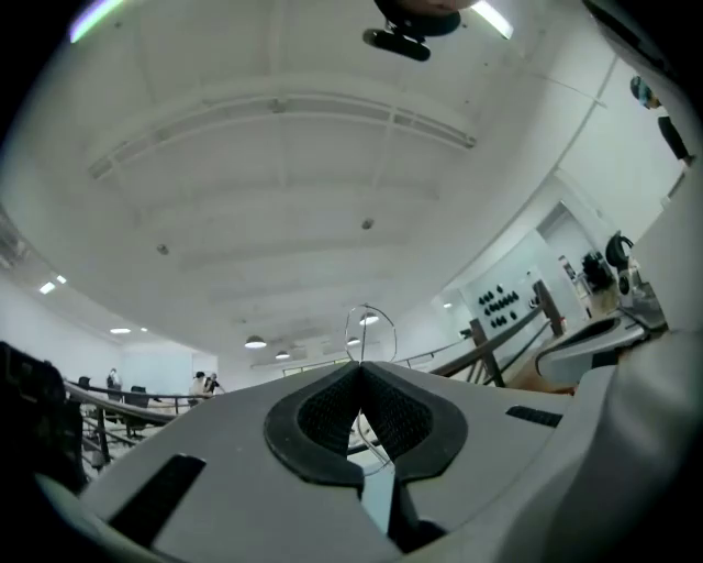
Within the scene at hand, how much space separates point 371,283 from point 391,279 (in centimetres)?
67.9

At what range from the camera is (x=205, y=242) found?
239.2 cm

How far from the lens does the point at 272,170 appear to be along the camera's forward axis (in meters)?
1.909

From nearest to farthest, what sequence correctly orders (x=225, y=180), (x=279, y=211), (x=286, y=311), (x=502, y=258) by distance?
(x=225, y=180), (x=279, y=211), (x=502, y=258), (x=286, y=311)

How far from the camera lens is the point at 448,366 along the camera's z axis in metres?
0.834

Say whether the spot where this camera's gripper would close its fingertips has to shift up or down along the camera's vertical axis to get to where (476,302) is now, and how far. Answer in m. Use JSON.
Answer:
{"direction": "down", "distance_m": 0.601}

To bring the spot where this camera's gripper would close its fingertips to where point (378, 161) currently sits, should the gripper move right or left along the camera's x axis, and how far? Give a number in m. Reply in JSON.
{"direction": "right", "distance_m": 0.341}

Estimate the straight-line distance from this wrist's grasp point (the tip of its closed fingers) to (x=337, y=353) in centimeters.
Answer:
722.9

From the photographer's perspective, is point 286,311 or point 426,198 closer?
point 426,198

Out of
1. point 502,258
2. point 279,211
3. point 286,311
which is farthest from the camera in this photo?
point 286,311

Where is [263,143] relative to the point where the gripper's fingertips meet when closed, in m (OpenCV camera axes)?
(-1.152, -1.758, 1.441)

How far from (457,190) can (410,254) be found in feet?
6.380

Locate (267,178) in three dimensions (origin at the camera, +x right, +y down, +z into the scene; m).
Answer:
(-1.241, -1.443, 1.970)

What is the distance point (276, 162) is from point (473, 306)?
572.9 cm

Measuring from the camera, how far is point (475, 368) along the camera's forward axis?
232.0 centimetres

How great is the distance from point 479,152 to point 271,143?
2917mm

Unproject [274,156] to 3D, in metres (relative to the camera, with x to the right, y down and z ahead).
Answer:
(-1.064, -1.627, 1.749)

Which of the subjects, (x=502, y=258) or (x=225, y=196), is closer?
(x=225, y=196)

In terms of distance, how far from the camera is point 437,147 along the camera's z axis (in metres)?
2.050

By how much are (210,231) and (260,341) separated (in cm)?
262.8

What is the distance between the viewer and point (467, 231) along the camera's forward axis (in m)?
2.411

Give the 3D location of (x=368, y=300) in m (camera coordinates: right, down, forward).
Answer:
(0.473, 0.720, 5.878)

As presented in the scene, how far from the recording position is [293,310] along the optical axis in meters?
5.032

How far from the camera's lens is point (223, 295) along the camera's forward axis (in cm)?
360.8

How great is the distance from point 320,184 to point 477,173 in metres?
2.435

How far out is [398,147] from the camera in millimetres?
2007

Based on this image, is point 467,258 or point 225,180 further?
point 467,258
